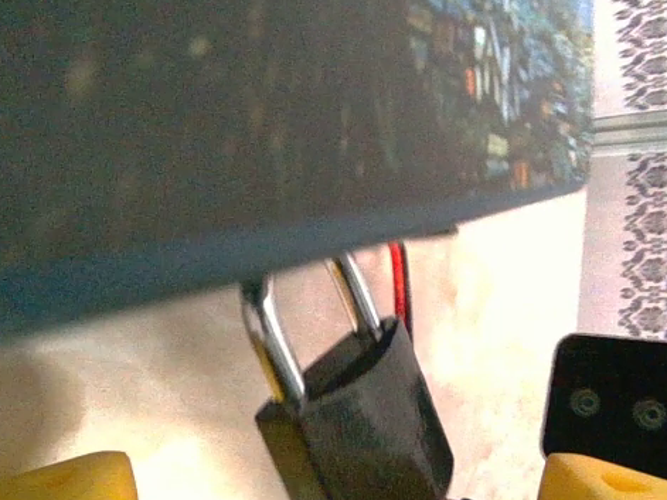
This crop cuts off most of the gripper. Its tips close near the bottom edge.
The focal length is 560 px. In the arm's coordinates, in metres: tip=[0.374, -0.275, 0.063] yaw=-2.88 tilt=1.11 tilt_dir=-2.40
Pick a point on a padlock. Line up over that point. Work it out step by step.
Padlock: pixel (363, 461)
Going straight down, the gripper lands at: (336, 482)
Error right in the image ≈ -0.016 m (measured parallel to the ground, though from here the point appears right of the landing spot)
Error up in the image ≈ 0.011 m
Image right, in the arm's axes = (cos(yaw), sin(yaw)) = (cos(-2.88), sin(-2.88)) = (-0.966, -0.259)
Image up, in the arm's axes = (-sin(yaw), cos(yaw)) = (0.259, -0.966)
Move = error right * image right + error up * image up = -0.016 * (-0.966, -0.259) + 0.011 * (0.259, -0.966) = (0.018, -0.006) m
Goal = tip + move = (0.374, -0.275) + (0.018, -0.006) = (0.392, -0.281) m
Distance to move = sqrt(0.018^2 + (-0.006)^2) = 0.019 m
Lined up to begin with (within 0.02 m)? 0.019 < 0.02, so yes
